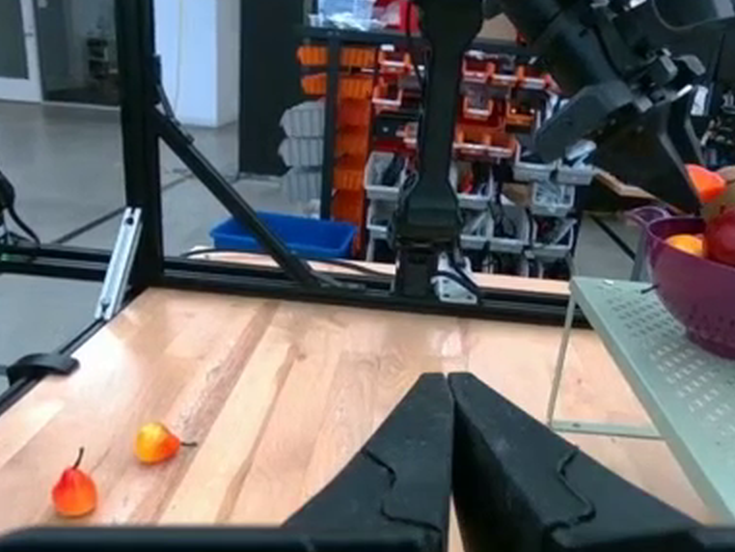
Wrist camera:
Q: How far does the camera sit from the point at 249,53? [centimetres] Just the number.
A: 493.0
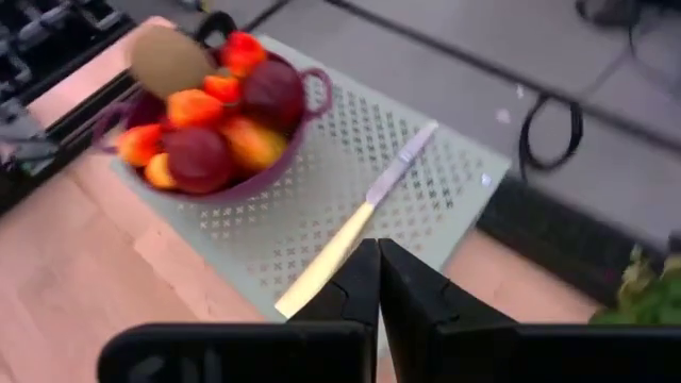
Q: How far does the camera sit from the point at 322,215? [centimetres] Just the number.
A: 30.1
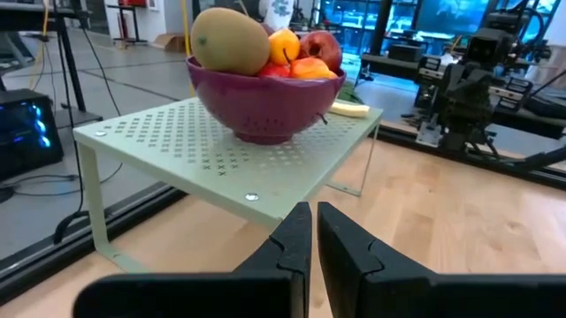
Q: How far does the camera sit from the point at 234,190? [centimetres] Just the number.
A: 20.3
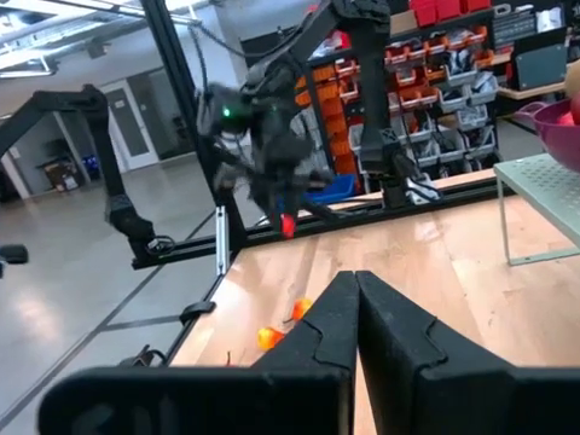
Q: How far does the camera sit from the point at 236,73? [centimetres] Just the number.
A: 508.6
